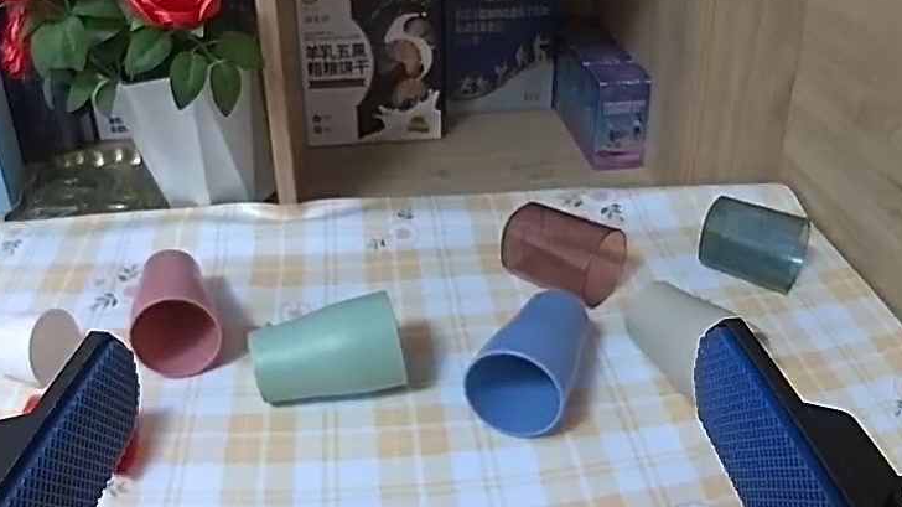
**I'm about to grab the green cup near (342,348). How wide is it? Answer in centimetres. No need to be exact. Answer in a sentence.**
The real-world width of the green cup near (342,348) is close to 6 centimetres.

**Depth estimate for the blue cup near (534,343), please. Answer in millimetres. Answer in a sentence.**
The blue cup near (534,343) appears at a camera distance of 491 millimetres.

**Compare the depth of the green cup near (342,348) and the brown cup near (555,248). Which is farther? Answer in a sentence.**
Comparing the green cup near (342,348) with the brown cup near (555,248), the object at greater depth is the brown cup.

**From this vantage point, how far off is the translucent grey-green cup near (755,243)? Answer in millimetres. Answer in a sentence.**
The estimated depth of the translucent grey-green cup near (755,243) from the camera is 627 millimetres.

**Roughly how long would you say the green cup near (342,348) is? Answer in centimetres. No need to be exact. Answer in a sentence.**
In the real world, the longest dimension of the green cup near (342,348) is about 11 centimetres.

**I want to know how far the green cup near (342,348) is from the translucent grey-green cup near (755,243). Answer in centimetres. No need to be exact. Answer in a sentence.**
Measured in 3D, the distance from the green cup near (342,348) to the translucent grey-green cup near (755,243) is 37 centimetres.

